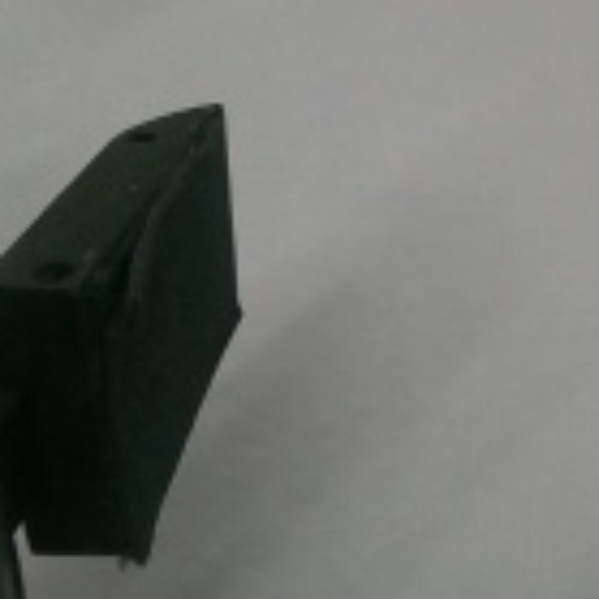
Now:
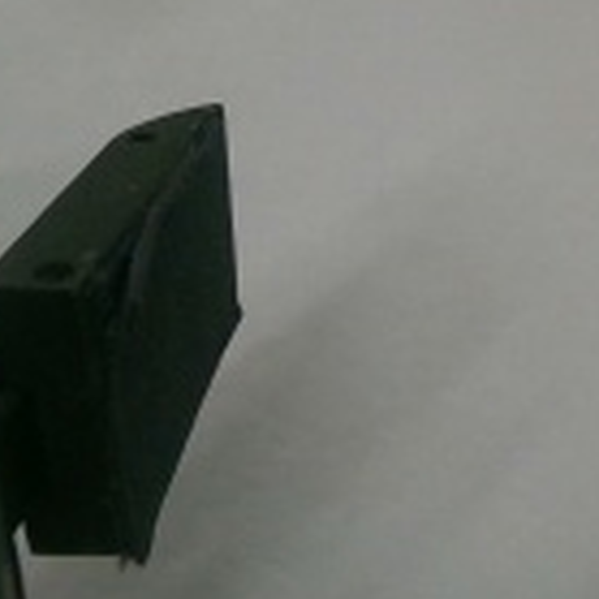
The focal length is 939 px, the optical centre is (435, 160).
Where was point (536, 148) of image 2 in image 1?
[516, 145]
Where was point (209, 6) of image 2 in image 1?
[187, 4]
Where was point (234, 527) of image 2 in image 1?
[211, 528]
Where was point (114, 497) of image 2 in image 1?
on the gripper
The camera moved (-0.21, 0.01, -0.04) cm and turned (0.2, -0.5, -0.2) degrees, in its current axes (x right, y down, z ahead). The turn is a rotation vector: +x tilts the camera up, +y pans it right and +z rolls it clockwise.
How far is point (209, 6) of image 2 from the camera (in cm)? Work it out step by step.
Same point in image 1: (187, 4)
Lens distortion: small
With the camera's turn undone = (187, 4) rotated by (-0.2, 0.5, 0.2) degrees = (196, 7)
Disparity in x = 196 - 209 = -13 px
Pixels from centre = 196 - 435 = -239 px
Depth = (focal length * move right - pixels from centre * move ahead) / disparity = (939 * (-0.21) - (-239) * (-0.04)) / (-13) = (-197.19 - 9.56) / (-13) = -206.75 / (-13) = 15.9 cm
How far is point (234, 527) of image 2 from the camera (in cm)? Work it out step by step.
Same point in image 1: (211, 528)
Lens distortion: small
With the camera's turn undone = (211, 528) rotated by (-0.2, 0.5, 0.2) degrees = (218, 530)
Disparity in x = 218 - 234 = -16 px
Pixels from centre = 218 - 435 = -217 px
Depth = (focal length * move right - pixels from centre * move ahead) / disparity = (939 * (-0.21) - (-217) * (-0.04)) / (-16) = (-197.19 - 8.68) / (-16) = -205.87 / (-16) = 12.9 cm
